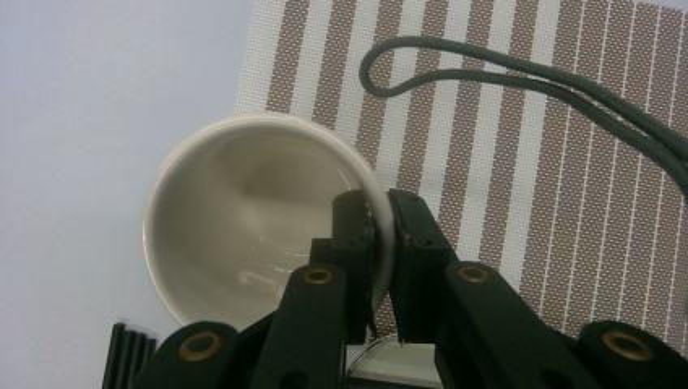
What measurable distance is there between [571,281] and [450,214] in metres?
0.068

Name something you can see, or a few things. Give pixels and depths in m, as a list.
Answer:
- brown-and-white striped placemat [567, 162]: 0.173 m
- pale table cover [98, 104]: 0.164 m
- white ceramic cup [244, 219]: 0.150 m

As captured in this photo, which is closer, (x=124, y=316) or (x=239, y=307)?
(x=239, y=307)

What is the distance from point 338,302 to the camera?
0.063 m

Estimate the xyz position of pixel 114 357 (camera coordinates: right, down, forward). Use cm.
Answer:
(-10.3, 7.3, 15.7)

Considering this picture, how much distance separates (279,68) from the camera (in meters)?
0.168

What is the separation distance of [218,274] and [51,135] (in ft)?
0.363

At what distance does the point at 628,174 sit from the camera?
0.174 m

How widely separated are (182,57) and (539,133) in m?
0.177

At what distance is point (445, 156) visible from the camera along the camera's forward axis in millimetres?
170

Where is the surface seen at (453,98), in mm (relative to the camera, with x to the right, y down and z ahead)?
(54, -48, 172)

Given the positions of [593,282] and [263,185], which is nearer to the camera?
[263,185]

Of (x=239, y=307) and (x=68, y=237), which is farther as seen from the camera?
(x=68, y=237)

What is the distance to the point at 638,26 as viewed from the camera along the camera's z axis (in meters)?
0.177

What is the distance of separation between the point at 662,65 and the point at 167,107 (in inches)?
9.66

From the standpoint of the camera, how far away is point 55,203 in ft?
0.529

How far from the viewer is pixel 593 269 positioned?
0.171m

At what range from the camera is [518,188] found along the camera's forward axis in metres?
0.171
